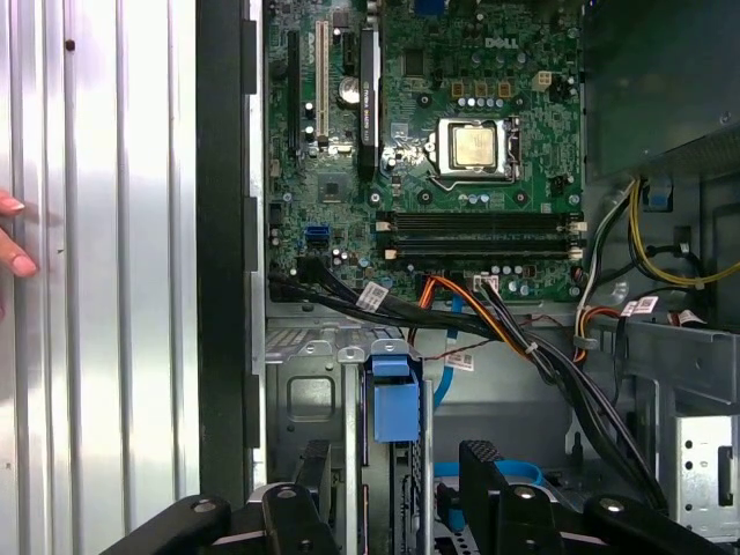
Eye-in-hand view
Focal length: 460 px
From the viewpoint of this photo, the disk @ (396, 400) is 8.4 in away.
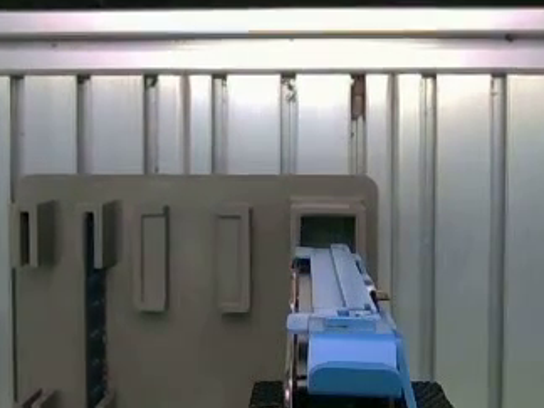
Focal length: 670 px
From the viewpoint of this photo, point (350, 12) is 14.6 in away.
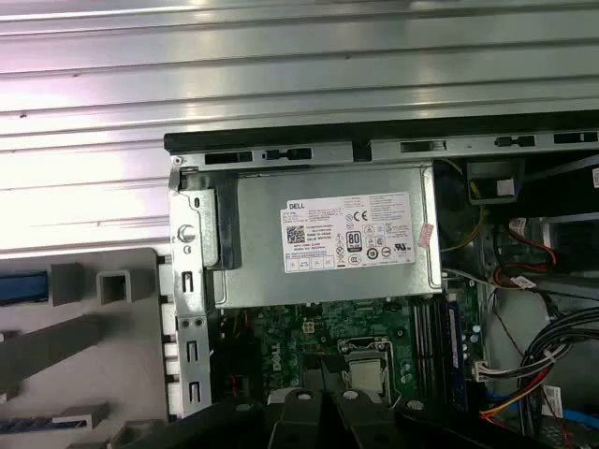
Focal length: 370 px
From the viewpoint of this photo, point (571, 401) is 14.9 in away.
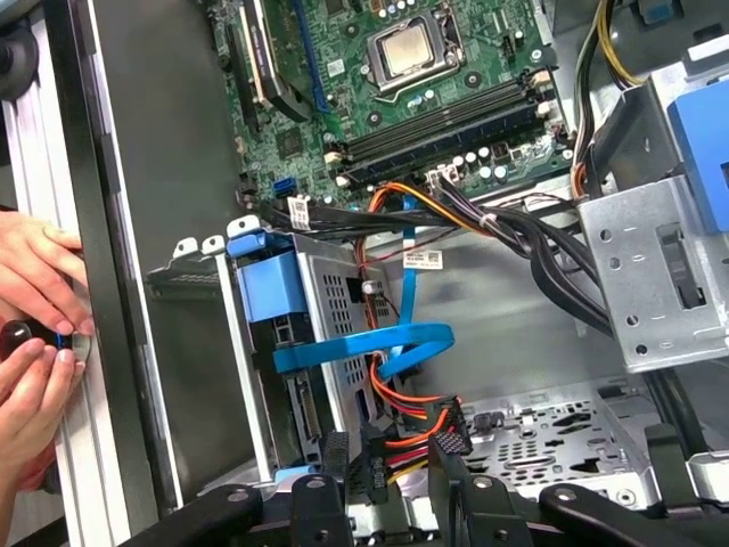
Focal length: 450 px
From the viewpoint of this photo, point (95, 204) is 8.6 in away.
